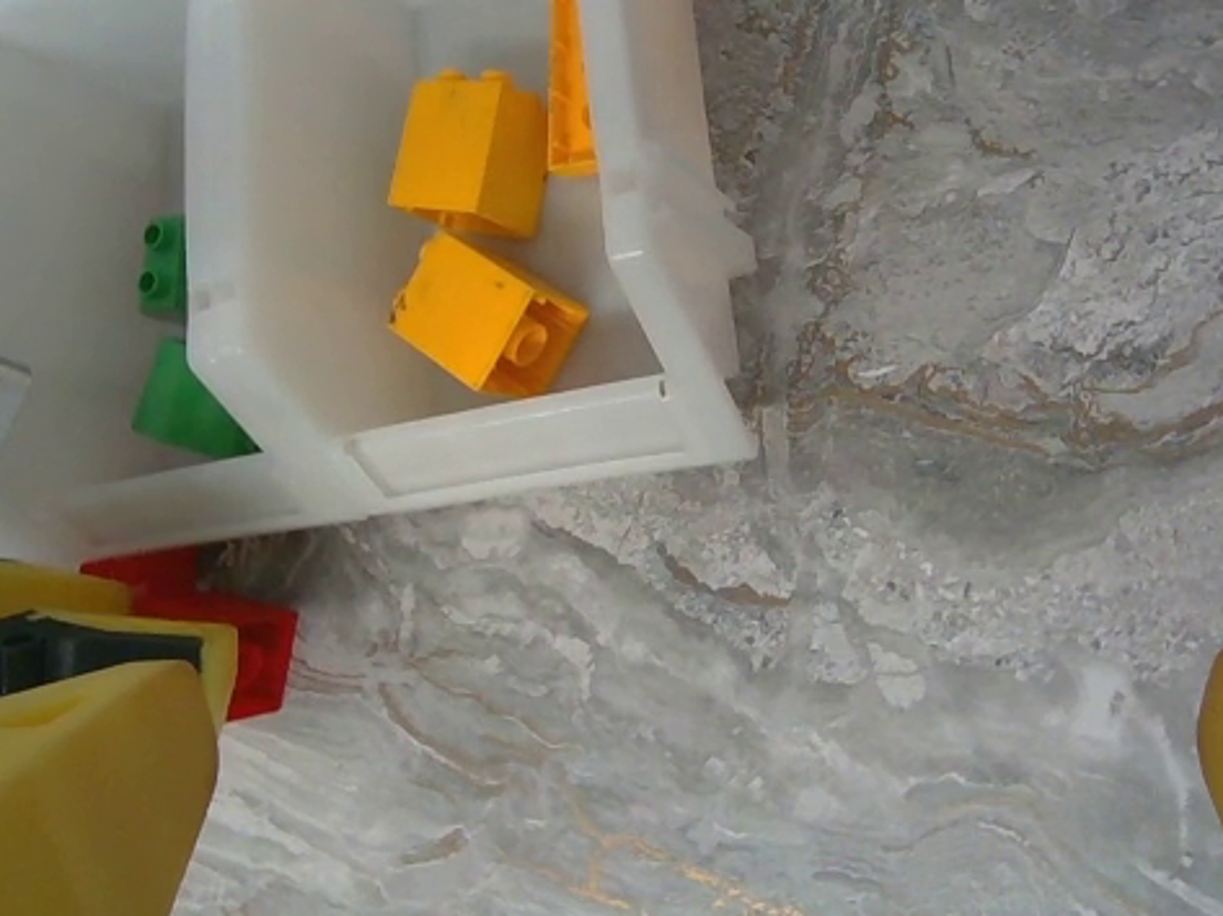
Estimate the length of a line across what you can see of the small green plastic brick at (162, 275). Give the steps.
True size ≈ 3.3 cm
Edges: (162, 218), (162, 316)
Size in the image = 316 - 218 = 98 px
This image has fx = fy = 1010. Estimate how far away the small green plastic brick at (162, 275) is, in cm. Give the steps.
Depth = focal length × true size / size in the image = 1010 × 3.3 / 98 = 34.0 cm
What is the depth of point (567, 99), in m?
0.302
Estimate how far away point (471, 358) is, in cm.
27.3
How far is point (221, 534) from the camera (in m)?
0.301
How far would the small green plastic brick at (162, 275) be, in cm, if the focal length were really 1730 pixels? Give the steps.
Depth = focal length × true size / size in the image = 1730 × 3.3 / 98 = 58.3 cm
